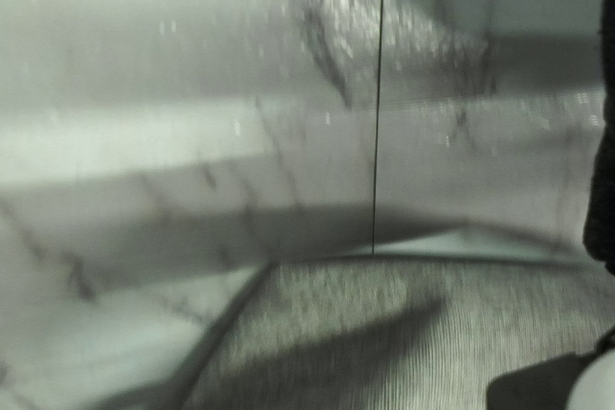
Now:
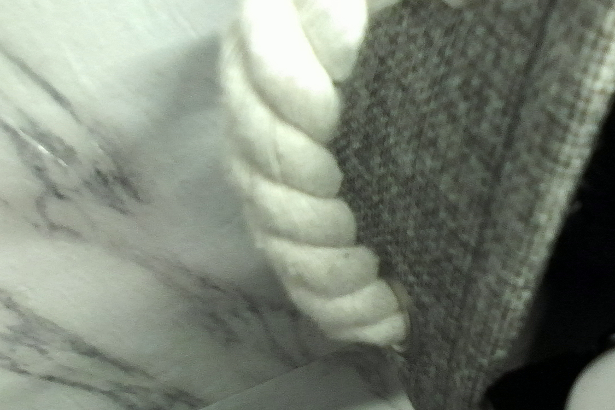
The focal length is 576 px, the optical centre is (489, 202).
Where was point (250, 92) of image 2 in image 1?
out of view
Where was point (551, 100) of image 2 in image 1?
out of view
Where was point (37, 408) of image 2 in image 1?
out of view
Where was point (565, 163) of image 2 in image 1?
out of view
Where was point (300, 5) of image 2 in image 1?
out of view
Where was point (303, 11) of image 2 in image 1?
out of view
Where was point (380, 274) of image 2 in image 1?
out of view
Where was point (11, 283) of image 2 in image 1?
out of view
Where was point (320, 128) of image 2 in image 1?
out of view
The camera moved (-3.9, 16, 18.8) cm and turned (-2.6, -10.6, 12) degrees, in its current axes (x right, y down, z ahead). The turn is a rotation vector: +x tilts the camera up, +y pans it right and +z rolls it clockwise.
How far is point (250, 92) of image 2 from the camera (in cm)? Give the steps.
Match in image 1: out of view, so can't triangulate
Depth ≈ 8.1 cm
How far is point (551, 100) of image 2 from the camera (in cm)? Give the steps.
Match in image 1: out of view, so can't triangulate
Depth ≈ 7.1 cm
